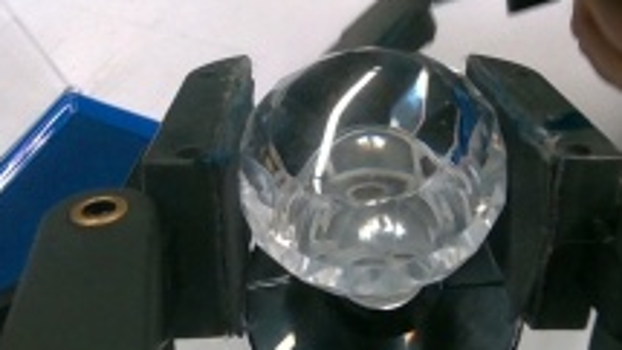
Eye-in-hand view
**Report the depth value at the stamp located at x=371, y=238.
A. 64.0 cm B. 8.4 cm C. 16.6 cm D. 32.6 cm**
B.

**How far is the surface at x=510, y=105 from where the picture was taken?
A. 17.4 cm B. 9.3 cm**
B.

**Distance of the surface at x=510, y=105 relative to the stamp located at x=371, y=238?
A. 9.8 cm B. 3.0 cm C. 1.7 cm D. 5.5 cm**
B.

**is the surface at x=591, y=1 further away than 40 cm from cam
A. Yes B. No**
B.

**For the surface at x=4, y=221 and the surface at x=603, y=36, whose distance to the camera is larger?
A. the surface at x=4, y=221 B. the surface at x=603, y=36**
A.

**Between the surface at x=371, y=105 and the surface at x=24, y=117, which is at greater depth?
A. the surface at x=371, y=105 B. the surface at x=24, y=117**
B.

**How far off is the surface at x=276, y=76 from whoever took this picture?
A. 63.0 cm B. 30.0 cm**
B.

